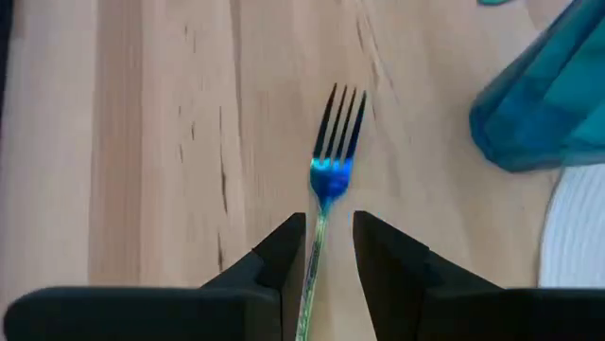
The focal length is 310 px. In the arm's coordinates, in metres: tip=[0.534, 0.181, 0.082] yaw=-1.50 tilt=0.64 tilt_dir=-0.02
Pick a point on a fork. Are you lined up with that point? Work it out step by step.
Fork: pixel (333, 156)
Where the gripper would land if lowered vertically: (315, 241)
Gap right in the picture ≈ 0.012 m
Gap up in the picture ≈ 0.051 m
Picture right, in the arm's axes = (cos(yaw), sin(yaw)) = (cos(-1.50), sin(-1.50)) = (0.071, -0.997)
Picture up, in the arm's axes = (-sin(yaw), cos(yaw)) = (0.997, 0.071)
Move = gap right * picture right + gap up * picture up = 0.012 * (0.071, -0.997) + 0.051 * (0.997, 0.071) = (0.052, -0.008) m
New position = tip + move = (0.534, 0.181) + (0.052, -0.008) = (0.586, 0.173) m
Distance to move = sqrt(0.052^2 + (-0.008)^2) = 0.053 m
Lined up (within 0.02 m)? 0.053 >= 0.02, so no
